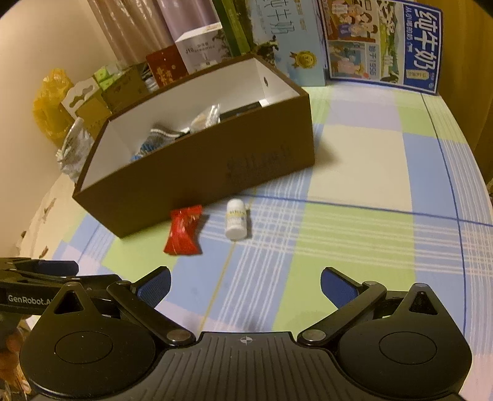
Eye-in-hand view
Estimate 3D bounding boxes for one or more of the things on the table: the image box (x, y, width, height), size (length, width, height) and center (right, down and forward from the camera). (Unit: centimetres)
1. white bottle: [225, 199, 22, 42], [5.0, 2.5, 2.3], [-1.0, 2.4, 29.2] cm
2. red snack packet: [164, 205, 38, 50], [6.5, 4.9, 2.7], [-8.5, 4.0, 30.2] cm

